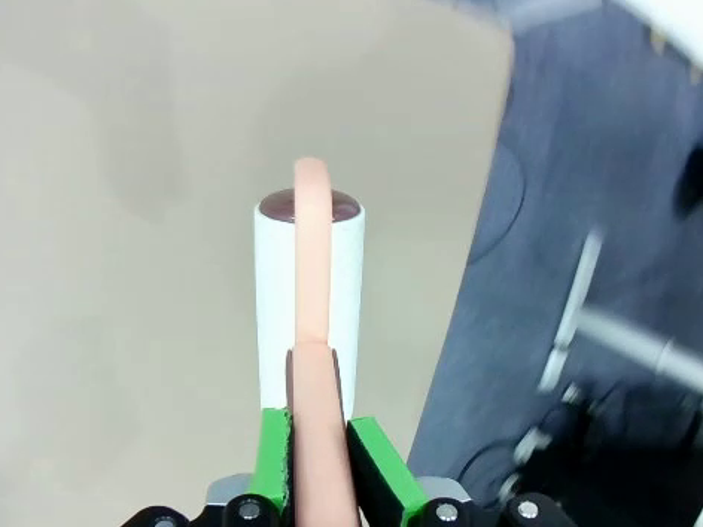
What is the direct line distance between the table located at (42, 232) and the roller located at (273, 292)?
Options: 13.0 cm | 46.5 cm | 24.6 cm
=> 24.6 cm
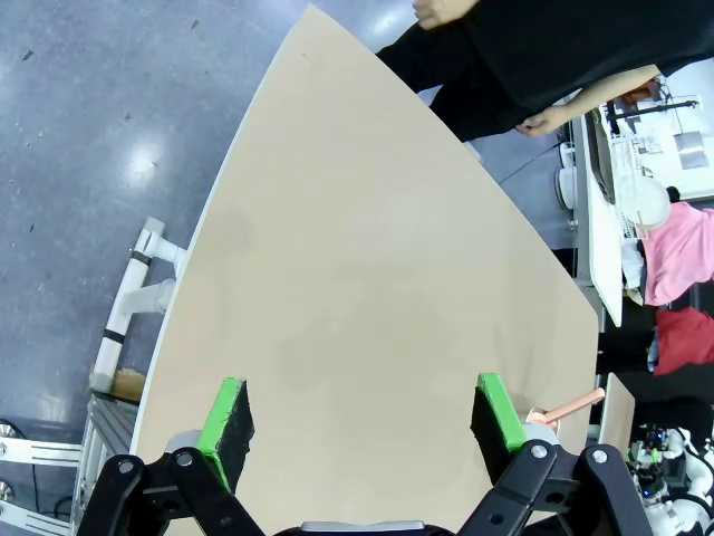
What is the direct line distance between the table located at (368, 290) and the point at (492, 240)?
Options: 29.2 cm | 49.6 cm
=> 29.2 cm
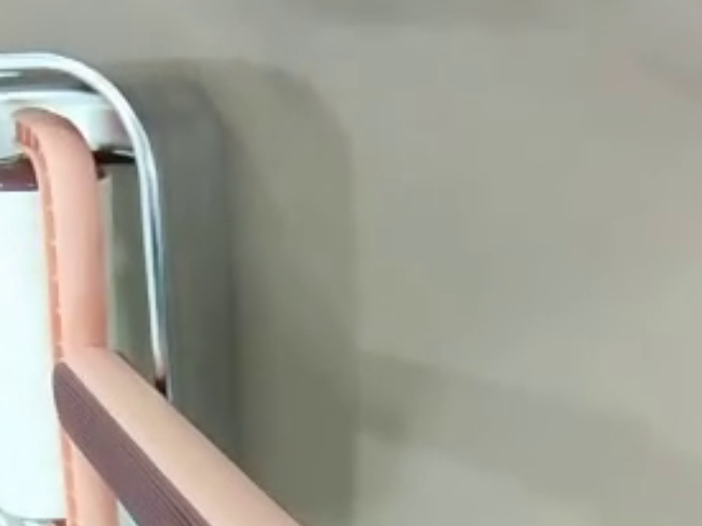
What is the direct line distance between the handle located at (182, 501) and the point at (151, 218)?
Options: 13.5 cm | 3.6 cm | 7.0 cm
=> 7.0 cm
